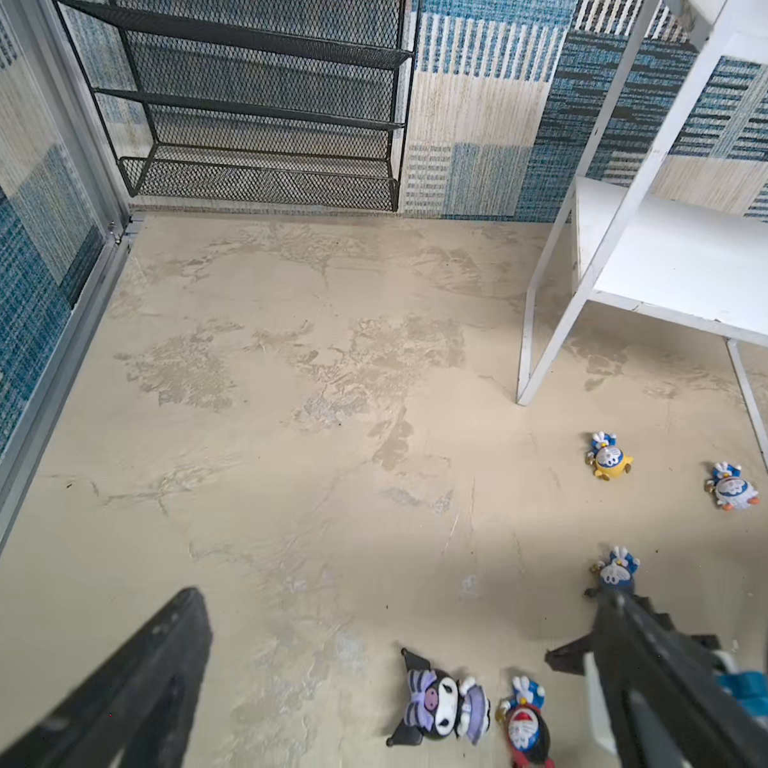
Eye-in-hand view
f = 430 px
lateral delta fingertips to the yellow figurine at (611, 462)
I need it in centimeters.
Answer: 20.5 centimeters to the right
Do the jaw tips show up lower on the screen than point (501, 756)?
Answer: No
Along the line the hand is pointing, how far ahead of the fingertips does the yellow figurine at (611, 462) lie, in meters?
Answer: About 0.281 meters
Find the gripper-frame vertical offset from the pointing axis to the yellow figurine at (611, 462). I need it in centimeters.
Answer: 18.1 centimeters down
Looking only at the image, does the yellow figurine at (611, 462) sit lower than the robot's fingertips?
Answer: No
